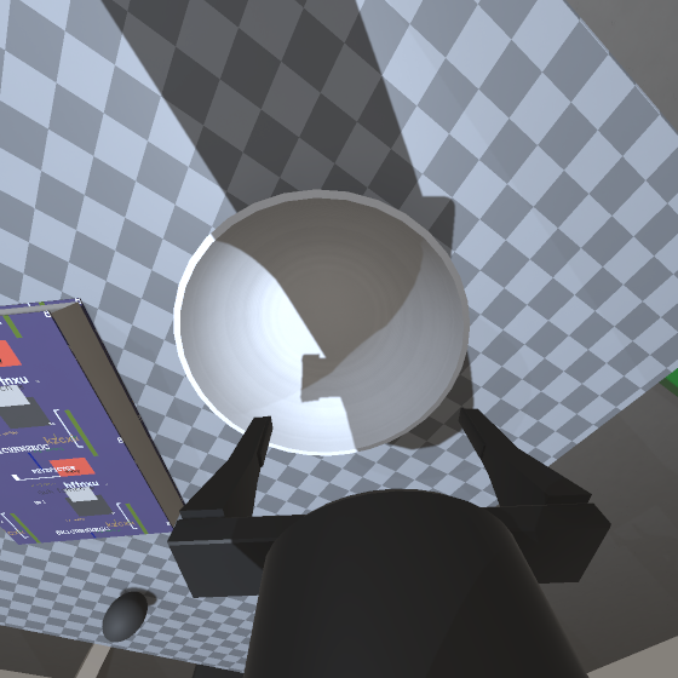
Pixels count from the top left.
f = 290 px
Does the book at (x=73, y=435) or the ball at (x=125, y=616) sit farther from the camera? The ball.
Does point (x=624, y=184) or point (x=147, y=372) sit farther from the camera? Point (x=147, y=372).
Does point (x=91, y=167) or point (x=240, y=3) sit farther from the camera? Point (x=91, y=167).
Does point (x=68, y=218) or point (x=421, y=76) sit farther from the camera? Point (x=68, y=218).
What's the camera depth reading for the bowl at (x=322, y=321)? I'd estimate 0.187m.
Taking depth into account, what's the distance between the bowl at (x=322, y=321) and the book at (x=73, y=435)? 0.187m
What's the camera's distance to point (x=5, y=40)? Point (x=5, y=40) sits about 0.129m away.
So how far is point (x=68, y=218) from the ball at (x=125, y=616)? Around 0.388m.
